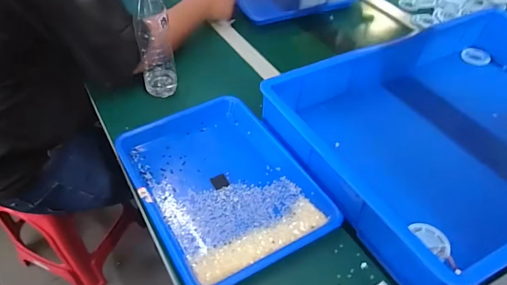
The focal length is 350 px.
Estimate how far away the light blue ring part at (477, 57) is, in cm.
78.5
